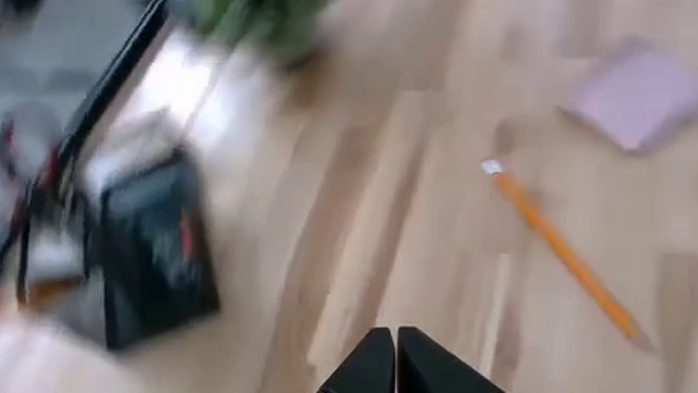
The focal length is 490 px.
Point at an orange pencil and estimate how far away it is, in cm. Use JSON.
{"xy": [616, 311], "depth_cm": 33.0}
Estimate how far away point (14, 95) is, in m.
2.284
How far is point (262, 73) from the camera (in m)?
0.550
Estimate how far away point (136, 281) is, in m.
0.408
